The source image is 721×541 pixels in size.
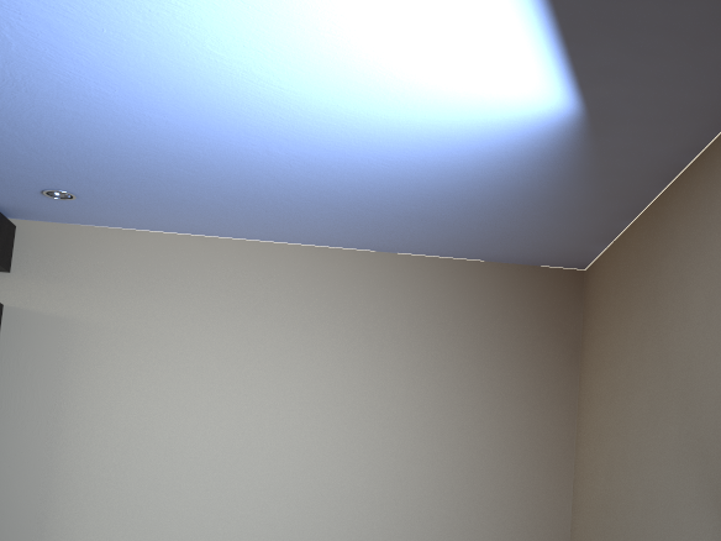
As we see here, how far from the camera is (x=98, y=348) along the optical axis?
774 centimetres

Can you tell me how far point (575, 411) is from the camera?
7.71 meters

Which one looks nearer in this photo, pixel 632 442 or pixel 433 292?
pixel 632 442

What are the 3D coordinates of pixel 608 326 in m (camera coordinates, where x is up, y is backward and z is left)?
(-0.36, -7.03, -1.60)

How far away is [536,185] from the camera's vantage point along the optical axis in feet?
20.2

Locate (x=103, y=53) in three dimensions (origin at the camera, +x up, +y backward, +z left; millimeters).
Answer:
(938, -4929, 1122)

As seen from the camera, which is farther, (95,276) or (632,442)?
(95,276)

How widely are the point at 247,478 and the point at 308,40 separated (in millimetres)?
3844

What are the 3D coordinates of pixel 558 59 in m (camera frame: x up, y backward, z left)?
(0.86, -4.56, -0.81)

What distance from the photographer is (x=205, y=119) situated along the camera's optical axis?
5.61 m

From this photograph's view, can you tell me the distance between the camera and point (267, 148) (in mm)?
5965

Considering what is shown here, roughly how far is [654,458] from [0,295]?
470 cm

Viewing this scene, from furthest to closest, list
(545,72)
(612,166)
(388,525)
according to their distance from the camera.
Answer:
(388,525) → (612,166) → (545,72)

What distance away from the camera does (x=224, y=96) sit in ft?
17.4

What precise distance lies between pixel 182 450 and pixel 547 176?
329 cm

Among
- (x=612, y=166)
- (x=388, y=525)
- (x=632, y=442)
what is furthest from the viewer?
(x=388, y=525)

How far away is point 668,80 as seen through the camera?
4654 mm

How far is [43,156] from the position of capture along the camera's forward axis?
6.44m

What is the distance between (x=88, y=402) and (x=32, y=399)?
38 centimetres

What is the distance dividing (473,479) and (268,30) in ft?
13.3

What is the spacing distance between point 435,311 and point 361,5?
152 inches

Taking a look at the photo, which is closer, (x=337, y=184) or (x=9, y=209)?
(x=337, y=184)

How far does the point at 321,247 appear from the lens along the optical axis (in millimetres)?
7939
